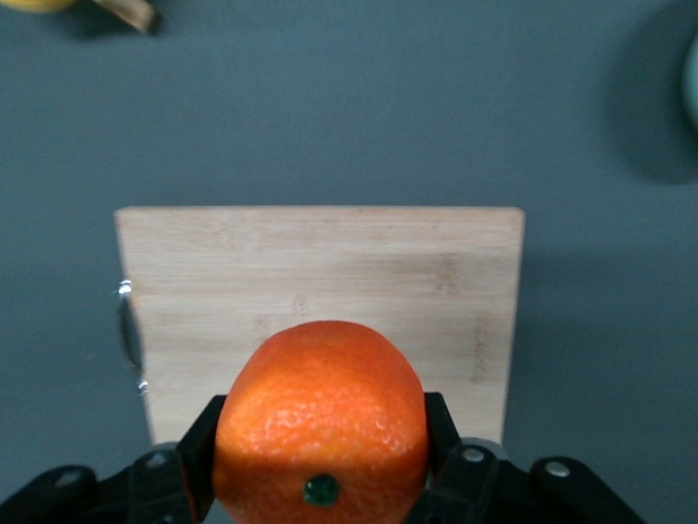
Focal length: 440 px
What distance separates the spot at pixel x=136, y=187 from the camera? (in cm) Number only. 37.0
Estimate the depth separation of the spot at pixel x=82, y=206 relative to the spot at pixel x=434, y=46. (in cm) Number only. 5.2
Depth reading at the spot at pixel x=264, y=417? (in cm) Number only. 11.7
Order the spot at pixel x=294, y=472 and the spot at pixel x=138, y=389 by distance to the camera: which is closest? spot at pixel x=294, y=472
